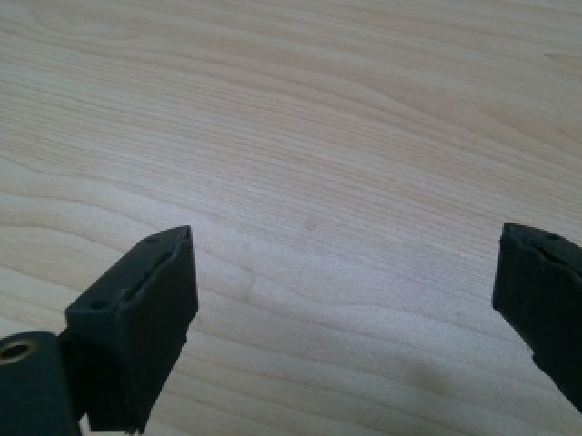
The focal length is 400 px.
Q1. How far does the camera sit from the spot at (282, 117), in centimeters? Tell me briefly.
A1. The spot at (282, 117) is at a depth of 18.4 centimeters.

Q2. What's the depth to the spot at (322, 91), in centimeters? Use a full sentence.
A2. The distance between the lens and the spot at (322, 91) is 19.2 centimeters.

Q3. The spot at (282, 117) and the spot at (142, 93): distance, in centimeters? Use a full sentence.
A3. The vector from the spot at (282, 117) to the spot at (142, 93) has a length of 7.2 centimeters.

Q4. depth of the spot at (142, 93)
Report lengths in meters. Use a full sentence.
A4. From where the picture was taken, the spot at (142, 93) is about 0.198 meters away.

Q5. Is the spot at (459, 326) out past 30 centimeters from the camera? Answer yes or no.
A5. no

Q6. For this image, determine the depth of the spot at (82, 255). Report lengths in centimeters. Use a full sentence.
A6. From where the picture was taken, the spot at (82, 255) is about 14.9 centimeters away.

